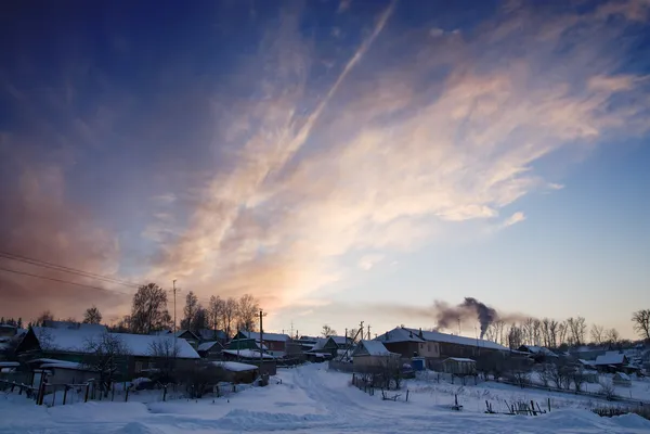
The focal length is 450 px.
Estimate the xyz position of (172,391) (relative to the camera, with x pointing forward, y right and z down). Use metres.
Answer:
(40.88, -13.74, 15.69)

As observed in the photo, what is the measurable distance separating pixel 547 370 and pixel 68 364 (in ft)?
217

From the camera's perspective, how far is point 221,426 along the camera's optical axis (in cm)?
2348

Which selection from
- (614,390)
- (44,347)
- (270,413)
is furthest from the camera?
(614,390)

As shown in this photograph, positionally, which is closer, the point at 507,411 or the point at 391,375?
the point at 507,411

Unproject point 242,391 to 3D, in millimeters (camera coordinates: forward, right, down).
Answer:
(44500, -8144, 17087)

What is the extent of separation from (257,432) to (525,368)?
63.8m

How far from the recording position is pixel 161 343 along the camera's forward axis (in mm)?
53812

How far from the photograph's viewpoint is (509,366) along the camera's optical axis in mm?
67562

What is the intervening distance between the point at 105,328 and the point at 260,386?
77.9ft

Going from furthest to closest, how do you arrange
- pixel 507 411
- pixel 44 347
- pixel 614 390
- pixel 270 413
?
pixel 614 390
pixel 44 347
pixel 507 411
pixel 270 413

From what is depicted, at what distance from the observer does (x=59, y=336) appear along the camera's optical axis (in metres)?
49.4

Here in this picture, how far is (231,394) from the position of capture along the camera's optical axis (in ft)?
137

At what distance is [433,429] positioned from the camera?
23.2m

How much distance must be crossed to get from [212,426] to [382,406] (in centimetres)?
1573

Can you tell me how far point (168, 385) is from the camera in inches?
1642

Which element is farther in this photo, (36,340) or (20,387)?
(36,340)

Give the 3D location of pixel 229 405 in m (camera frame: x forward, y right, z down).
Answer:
(33.72, -7.14, 14.00)

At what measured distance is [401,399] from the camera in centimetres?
3841

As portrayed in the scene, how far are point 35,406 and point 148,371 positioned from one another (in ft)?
66.7

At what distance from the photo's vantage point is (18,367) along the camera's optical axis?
50.2m

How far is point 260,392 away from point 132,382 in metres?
12.4

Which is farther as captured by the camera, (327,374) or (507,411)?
(327,374)
